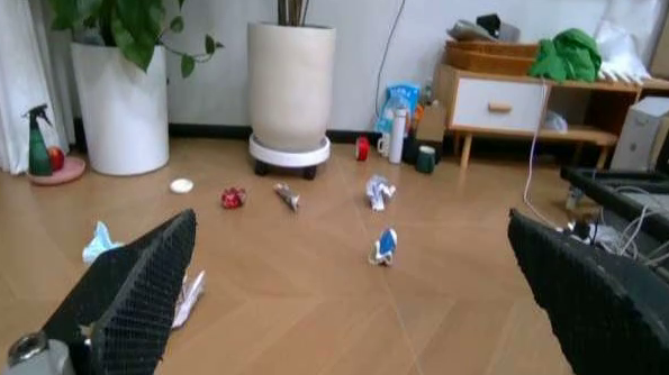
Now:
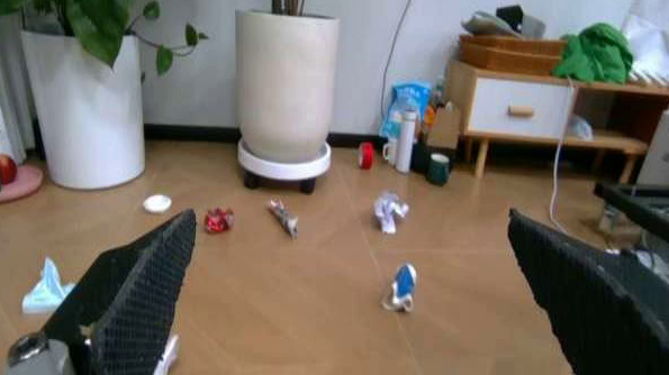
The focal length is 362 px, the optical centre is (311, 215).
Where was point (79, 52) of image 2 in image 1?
[119, 60]
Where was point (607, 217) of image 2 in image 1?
[571, 197]
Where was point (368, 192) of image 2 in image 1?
[362, 178]
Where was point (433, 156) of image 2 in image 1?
[421, 148]
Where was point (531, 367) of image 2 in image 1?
[486, 304]
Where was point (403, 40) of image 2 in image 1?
[395, 47]
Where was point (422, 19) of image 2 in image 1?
[412, 28]
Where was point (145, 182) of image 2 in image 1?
[170, 170]
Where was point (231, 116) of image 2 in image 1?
[243, 115]
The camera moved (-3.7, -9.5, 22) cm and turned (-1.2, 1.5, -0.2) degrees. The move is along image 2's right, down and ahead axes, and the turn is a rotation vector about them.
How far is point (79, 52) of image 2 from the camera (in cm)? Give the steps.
Same point in image 1: (119, 60)
Lens distortion: small, but non-square pixels can throw off triangulation
Depth: about 118.8 cm
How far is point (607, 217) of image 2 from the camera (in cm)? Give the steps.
Same point in image 1: (571, 197)
Lens distortion: small
Without the rotation = (571, 197) rotated by (1.2, -1.5, 0.2) degrees = (557, 191)
Parallax in x = 557 - 607 = -50 px
Pixels from centre = 557 - 311 = 246 px
Depth = (focal length * move right - pixels from centre * move ahead) / parallax = (362 * (-3.7) - 246 * 22) / (-50) = (-1339.4 - 5412) / (-50) = -6751.4 / (-50) = 135.0 cm
